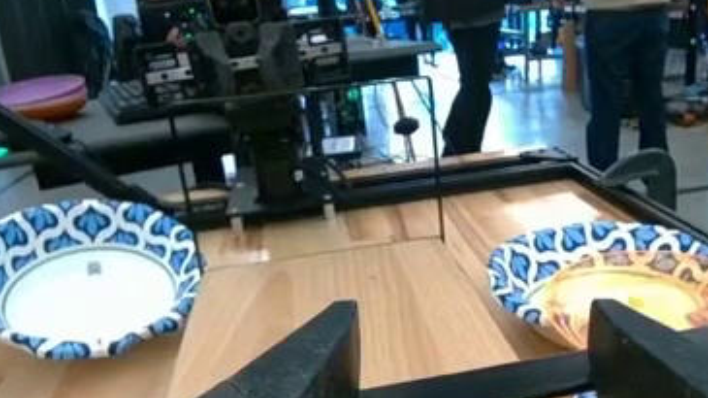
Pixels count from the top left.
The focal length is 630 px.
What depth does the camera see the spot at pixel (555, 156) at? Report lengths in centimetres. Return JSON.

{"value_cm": 82.6}

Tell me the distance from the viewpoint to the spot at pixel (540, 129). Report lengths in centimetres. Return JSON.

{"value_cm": 410.0}

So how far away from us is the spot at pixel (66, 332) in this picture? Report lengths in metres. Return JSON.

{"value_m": 0.504}

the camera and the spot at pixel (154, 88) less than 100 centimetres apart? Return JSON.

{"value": true}

